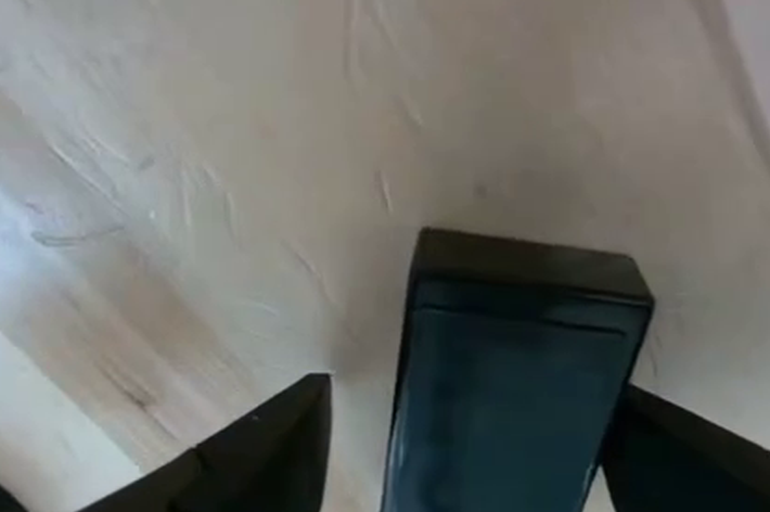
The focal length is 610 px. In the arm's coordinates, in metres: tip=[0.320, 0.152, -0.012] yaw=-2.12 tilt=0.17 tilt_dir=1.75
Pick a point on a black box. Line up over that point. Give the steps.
Black box: at (514, 407)
Going straight down, the gripper lands at: (467, 402)
Gap right in the image ≈ 0.007 m
Gap up in the image ≈ 0.013 m
Image right, in the arm's axes = (cos(yaw), sin(yaw)) = (cos(-2.12), sin(-2.12)) = (-0.522, -0.853)
Image up, in the arm's axes = (-sin(yaw), cos(yaw)) = (0.853, -0.522)
Move = gap right × image right + gap up × image up = 0.007 × (-0.522, -0.853) + 0.013 × (0.853, -0.522) = (0.007, -0.013) m
New position = tip + move = (0.320, 0.152) + (0.007, -0.013) = (0.327, 0.139) m
Length of the move = √(0.007² + (-0.013)²) = 0.015 m
Already lined up (within 0.02 m)? 0.015 < 0.02, so yes
